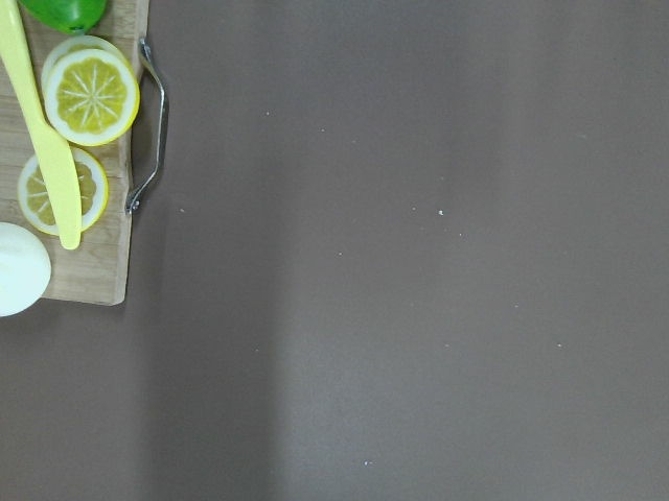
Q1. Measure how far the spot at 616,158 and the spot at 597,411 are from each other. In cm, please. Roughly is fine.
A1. That's roughly 18 cm.

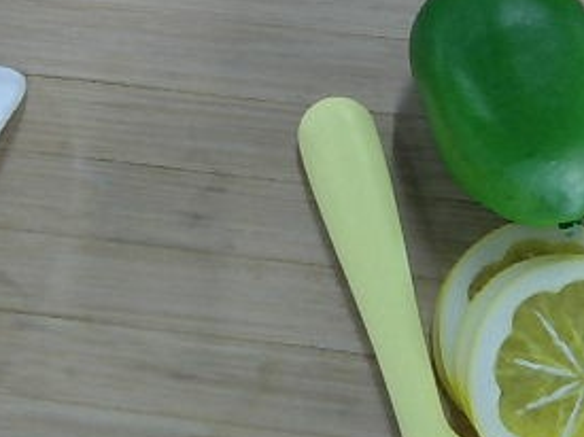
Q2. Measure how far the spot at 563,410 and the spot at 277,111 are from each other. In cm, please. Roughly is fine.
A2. That's roughly 11 cm.

